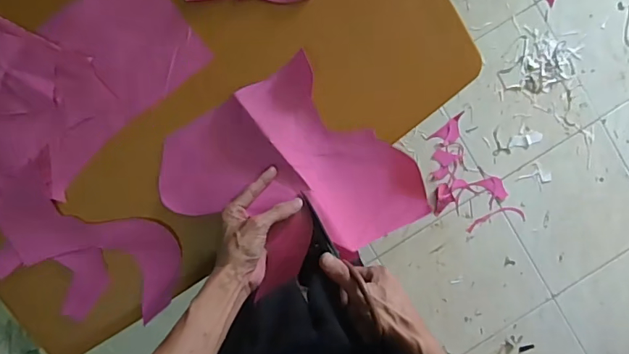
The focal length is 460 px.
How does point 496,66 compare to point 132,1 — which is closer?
point 132,1

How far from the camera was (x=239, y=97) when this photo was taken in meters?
0.62

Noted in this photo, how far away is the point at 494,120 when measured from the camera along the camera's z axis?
1426mm

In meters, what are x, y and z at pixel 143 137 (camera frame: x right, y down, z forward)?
(-0.231, -0.053, 0.627)

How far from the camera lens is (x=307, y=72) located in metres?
0.64

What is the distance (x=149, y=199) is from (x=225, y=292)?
0.648 ft

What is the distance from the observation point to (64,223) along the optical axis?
0.62 metres

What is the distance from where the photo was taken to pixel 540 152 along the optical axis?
4.740 feet

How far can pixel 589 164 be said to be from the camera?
4.784 ft

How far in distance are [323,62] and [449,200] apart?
0.88m

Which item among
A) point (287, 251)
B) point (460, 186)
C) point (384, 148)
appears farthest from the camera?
point (460, 186)

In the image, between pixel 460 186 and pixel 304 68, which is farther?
pixel 460 186

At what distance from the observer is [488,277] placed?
144.9 cm

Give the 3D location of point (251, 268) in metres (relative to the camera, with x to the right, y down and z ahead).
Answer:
(-0.074, 0.106, 0.540)

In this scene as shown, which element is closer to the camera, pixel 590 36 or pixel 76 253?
pixel 76 253

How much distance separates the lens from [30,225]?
617 mm

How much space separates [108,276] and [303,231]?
277 mm

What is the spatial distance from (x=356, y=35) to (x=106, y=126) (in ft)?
1.21

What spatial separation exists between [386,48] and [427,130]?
2.551ft

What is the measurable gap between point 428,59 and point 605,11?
1121 mm

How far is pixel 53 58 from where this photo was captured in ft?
2.01

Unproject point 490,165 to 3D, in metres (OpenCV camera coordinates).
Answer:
(0.545, -0.035, 1.430)

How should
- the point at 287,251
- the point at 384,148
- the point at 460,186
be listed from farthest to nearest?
the point at 460,186, the point at 384,148, the point at 287,251
